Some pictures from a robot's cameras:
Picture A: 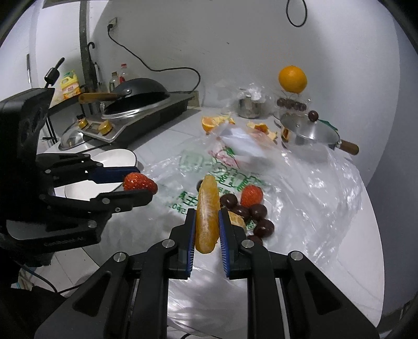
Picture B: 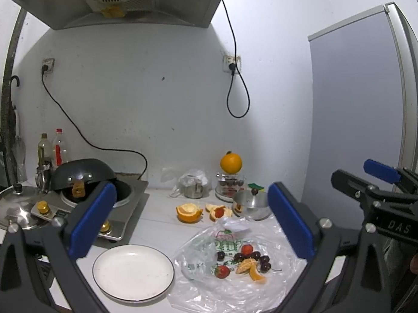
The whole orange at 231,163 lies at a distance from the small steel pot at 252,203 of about 20.1cm.
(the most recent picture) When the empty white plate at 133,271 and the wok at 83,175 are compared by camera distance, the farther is the wok.
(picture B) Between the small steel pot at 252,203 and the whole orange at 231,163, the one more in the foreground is the small steel pot.
